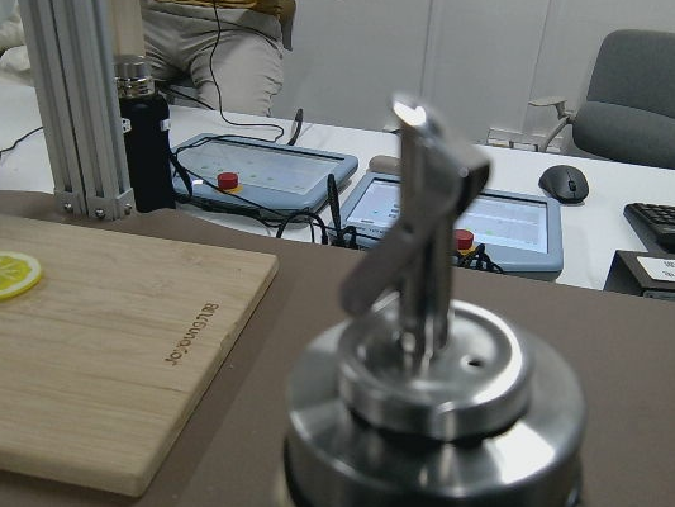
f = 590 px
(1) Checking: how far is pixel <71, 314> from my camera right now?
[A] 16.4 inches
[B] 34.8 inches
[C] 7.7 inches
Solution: [A] 16.4 inches
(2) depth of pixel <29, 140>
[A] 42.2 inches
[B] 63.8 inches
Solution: [A] 42.2 inches
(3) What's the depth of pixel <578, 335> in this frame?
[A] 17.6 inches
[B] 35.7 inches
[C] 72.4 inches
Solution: [A] 17.6 inches
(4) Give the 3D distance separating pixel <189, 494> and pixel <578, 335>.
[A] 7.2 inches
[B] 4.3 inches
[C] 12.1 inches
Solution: [C] 12.1 inches
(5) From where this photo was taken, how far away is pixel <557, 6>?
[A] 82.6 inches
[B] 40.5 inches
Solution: [A] 82.6 inches
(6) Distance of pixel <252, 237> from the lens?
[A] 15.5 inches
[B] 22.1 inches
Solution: [B] 22.1 inches
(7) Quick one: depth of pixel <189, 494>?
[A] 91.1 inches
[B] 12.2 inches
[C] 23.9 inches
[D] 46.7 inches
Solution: [B] 12.2 inches
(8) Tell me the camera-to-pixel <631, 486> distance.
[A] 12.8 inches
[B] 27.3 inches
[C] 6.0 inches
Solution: [A] 12.8 inches
